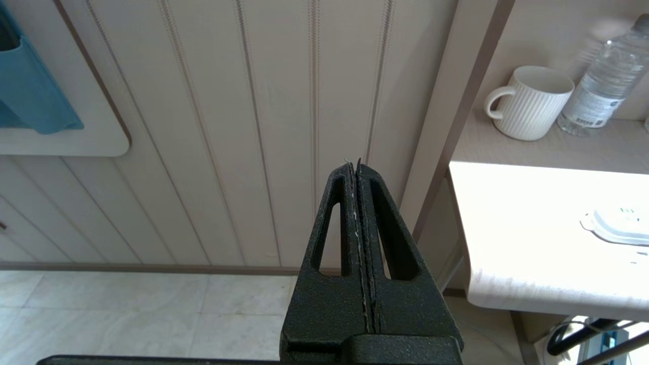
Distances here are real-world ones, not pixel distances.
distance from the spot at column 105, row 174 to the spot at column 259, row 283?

22 inches

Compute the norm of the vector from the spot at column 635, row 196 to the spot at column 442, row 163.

11 inches

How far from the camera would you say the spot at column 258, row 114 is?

27 inches

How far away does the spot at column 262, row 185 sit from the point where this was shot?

33 inches

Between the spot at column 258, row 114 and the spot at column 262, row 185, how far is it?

8 inches

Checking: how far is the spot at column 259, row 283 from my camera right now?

44 inches

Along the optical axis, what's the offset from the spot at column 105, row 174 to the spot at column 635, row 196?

-14 inches

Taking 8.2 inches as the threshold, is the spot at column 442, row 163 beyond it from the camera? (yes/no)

yes

